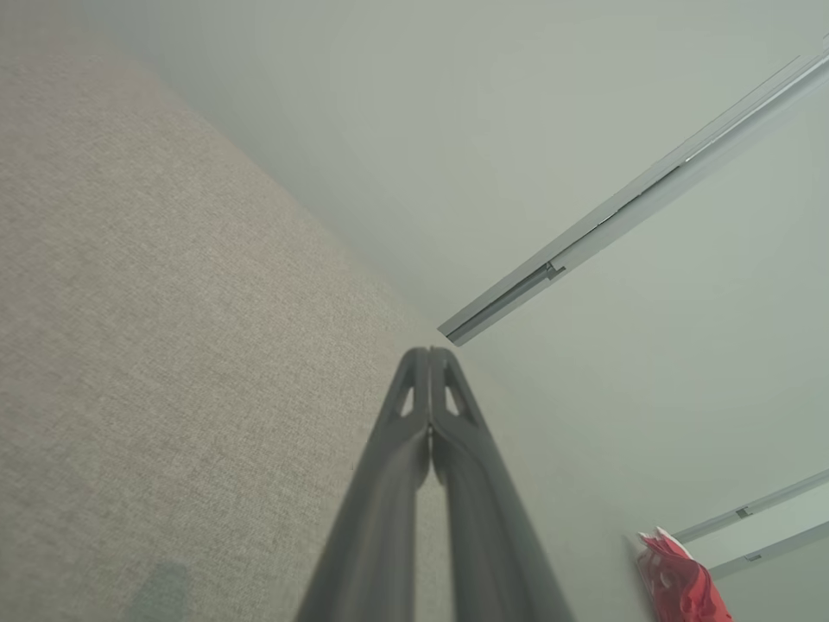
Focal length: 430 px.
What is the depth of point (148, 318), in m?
0.20
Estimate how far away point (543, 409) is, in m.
0.92
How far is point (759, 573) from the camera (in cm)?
110.6
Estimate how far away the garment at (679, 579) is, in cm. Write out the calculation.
True size ~ 7.4 cm
Endpoints: (648, 591), (707, 569)
Size in the image = sqrt((707 - 648)**2 + (591 - 569)**2) = 63 px
Depth = focal length * true size / size in the image = 430 * 7.4 / 63 = 50.5 cm
